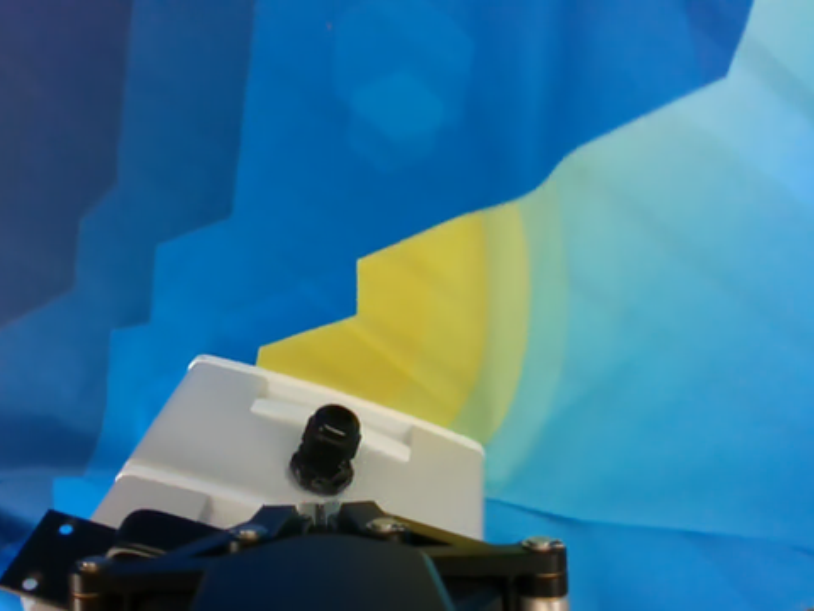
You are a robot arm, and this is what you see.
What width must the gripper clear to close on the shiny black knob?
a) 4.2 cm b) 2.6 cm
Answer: b
